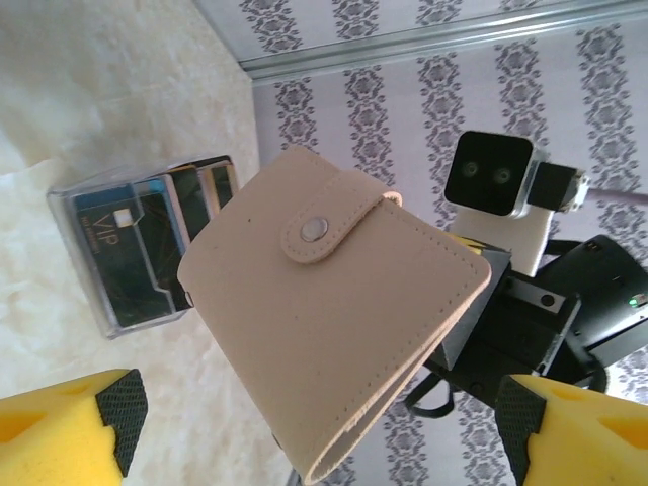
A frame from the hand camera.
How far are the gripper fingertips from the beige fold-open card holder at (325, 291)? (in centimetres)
3.7

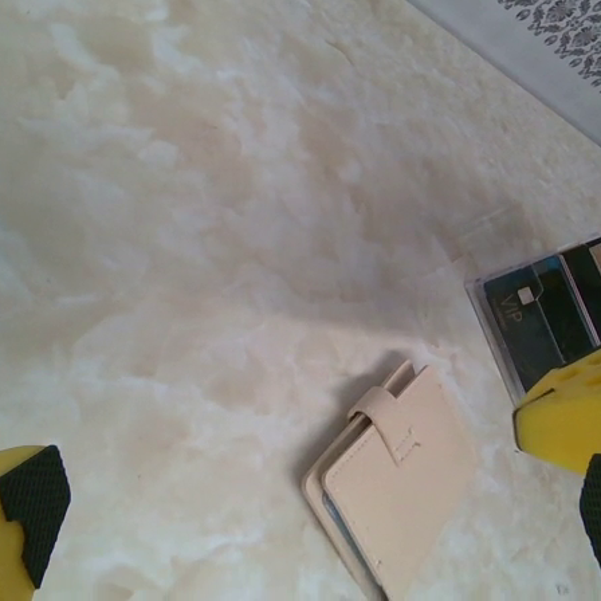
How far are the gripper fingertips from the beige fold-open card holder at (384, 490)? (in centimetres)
17.7

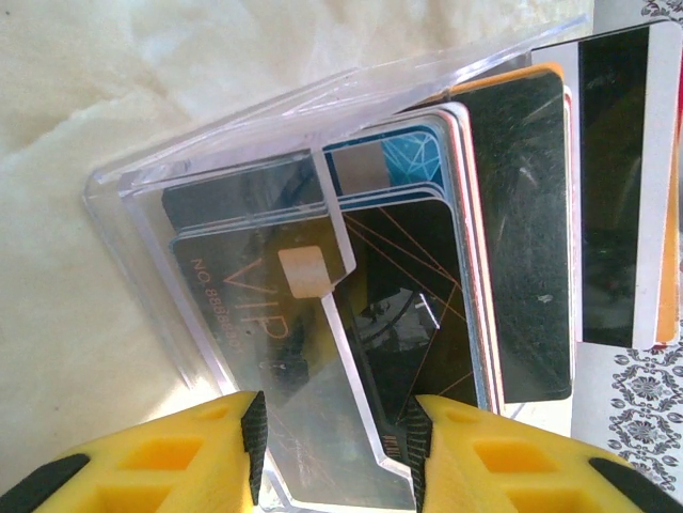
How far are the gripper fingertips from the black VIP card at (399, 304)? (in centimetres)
3.3

